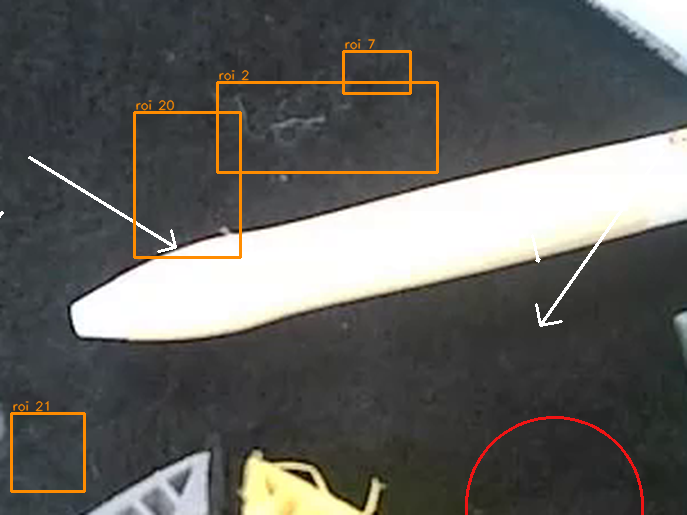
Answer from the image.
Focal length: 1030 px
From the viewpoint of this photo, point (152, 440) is 16.2 centimeters away.
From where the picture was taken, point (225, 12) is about 16.0 centimeters away.
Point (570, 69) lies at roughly 16.7 centimeters from the camera.
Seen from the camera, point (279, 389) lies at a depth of 16.0 centimeters.
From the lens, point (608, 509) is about 16.2 centimeters away.
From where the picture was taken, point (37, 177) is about 16.2 centimeters away.
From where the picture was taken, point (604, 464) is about 16.3 centimeters away.
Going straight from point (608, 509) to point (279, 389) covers 5.4 centimeters.
